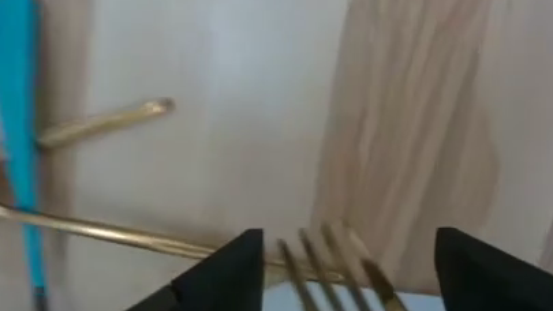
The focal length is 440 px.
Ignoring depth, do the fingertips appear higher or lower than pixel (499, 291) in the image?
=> higher
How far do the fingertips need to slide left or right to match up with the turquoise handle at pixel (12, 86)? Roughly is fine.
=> left by 114 mm
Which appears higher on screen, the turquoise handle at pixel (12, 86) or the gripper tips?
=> the turquoise handle at pixel (12, 86)
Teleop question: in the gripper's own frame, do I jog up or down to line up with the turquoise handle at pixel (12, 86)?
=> up
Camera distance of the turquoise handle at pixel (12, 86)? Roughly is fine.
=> 153 mm
